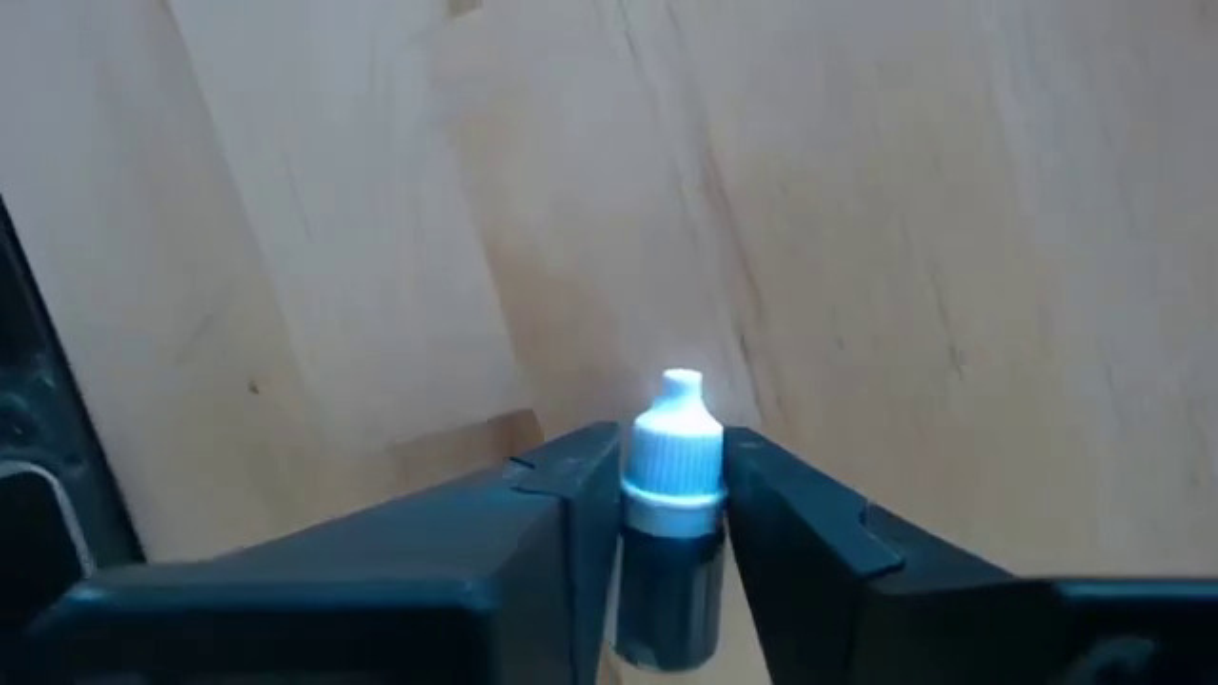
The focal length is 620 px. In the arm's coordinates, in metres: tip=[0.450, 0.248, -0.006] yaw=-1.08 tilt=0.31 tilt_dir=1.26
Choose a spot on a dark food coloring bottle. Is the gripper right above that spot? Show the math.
Dark food coloring bottle: at (674, 499)
Where the gripper would land: (682, 448)
Offset right in the image ≈ 0.001 m
Offset up in the image ≈ -0.002 m
Image right, in the arm's axes = (cos(yaw), sin(yaw)) = (cos(-1.08), sin(-1.08)) = (0.471, -0.882)
Image up, in the arm's axes = (-sin(yaw), cos(yaw)) = (0.882, 0.471)
Move = offset right · image right + offset up · image up = 0.001 · (0.471, -0.882) + (-0.002) · (0.882, 0.471) = (-0.001, -0.002) m
Target = tip + move = (0.450, 0.248) + (-0.001, -0.002) = (0.449, 0.246) m
Distance to move = √((-0.001)² + (-0.002)²) = 0.002 m
Lined up (within 0.02 m)? 0.002 < 0.02, so yes
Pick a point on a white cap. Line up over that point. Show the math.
White cap: at (674, 442)
Where the gripper would land: (682, 448)
Offset right in the image ≈ 0.001 m
Offset up in the image ≈ 0.006 m
Image right, in the arm's axes = (cos(yaw), sin(yaw)) = (cos(-1.08), sin(-1.08)) = (0.471, -0.882)
Image up, in the arm's axes = (-sin(yaw), cos(yaw)) = (0.882, 0.471)
Move = offset right · image right + offset up · image up = 0.001 · (0.471, -0.882) + 0.006 · (0.882, 0.471) = (0.006, 0.002) m
Target = tip + move = (0.450, 0.248) + (0.006, 0.002) = (0.456, 0.250) m
Distance to move = √(0.006² + 0.002²) = 0.006 m
Already lined up (within 0.02 m)? 0.006 < 0.02, so yes
